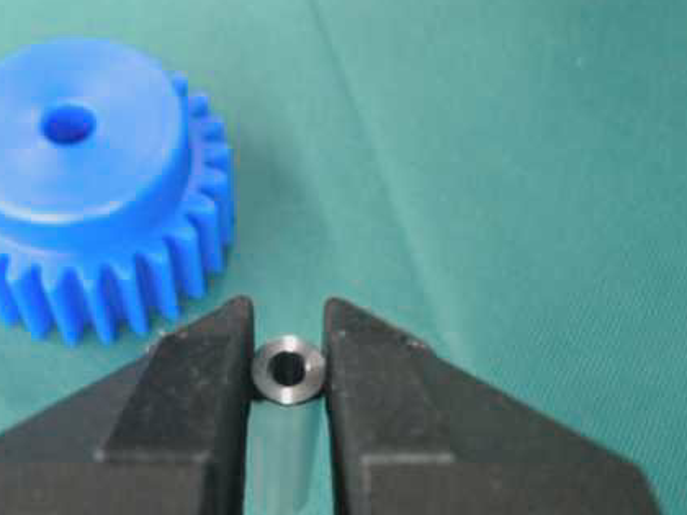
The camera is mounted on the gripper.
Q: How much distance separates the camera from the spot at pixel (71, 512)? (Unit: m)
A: 0.084 m.
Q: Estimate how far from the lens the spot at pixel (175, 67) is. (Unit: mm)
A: 335 mm.
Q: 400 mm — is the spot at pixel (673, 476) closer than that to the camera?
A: Yes.
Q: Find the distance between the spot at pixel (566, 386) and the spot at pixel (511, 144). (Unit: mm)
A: 81 mm.
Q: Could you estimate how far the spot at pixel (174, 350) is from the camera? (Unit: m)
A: 0.124 m.
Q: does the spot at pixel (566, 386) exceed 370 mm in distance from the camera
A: No.
